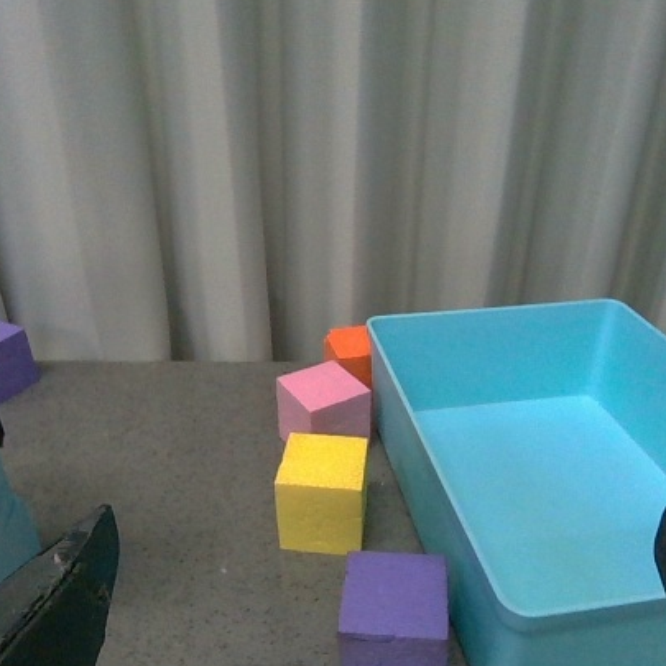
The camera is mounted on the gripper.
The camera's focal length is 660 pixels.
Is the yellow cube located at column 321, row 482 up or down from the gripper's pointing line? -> Go down.
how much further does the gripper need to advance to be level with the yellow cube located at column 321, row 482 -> That'd be 0.256 m.
